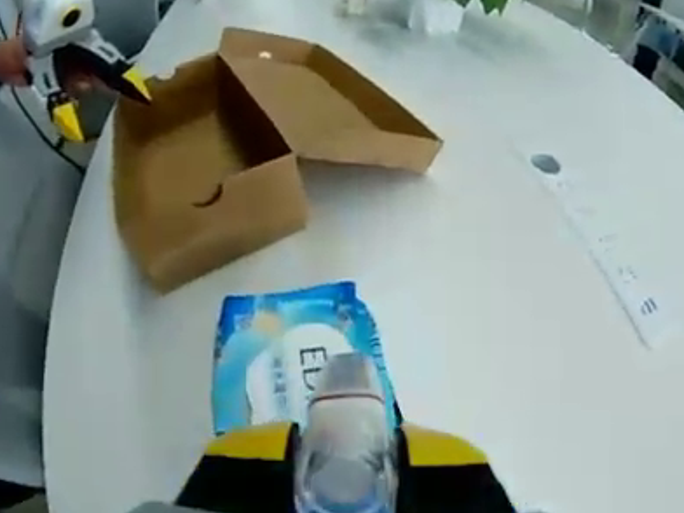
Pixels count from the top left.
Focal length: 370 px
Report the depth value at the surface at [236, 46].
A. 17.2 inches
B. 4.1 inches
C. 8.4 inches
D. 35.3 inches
A. 17.2 inches
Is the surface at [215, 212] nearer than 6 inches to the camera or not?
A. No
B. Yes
A. No
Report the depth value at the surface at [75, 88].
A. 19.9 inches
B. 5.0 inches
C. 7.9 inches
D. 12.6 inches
D. 12.6 inches
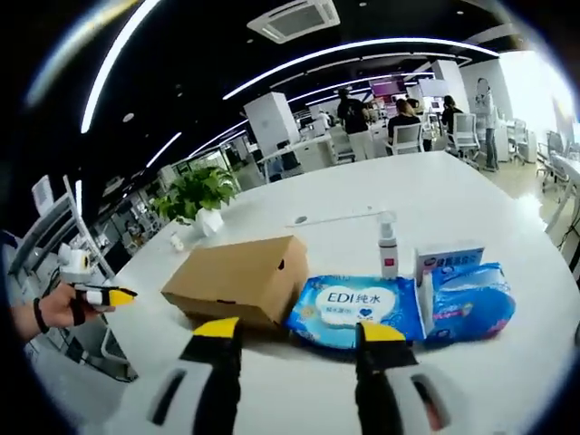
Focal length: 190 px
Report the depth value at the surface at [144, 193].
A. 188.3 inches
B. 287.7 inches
A. 188.3 inches
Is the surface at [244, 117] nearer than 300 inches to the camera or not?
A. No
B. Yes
B. Yes
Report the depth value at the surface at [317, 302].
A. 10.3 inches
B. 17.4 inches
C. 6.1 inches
A. 10.3 inches
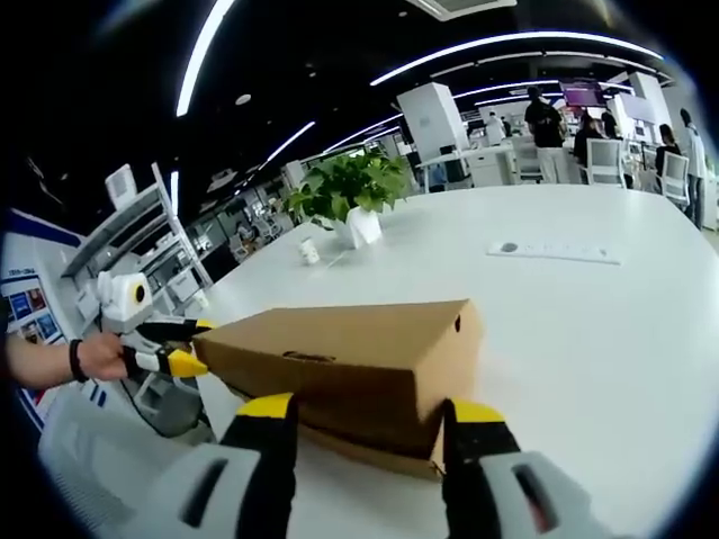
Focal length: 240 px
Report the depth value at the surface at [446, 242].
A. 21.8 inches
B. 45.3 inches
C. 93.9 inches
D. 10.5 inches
A. 21.8 inches
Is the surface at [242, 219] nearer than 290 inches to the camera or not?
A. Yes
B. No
A. Yes
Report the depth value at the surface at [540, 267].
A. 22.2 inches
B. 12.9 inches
B. 12.9 inches
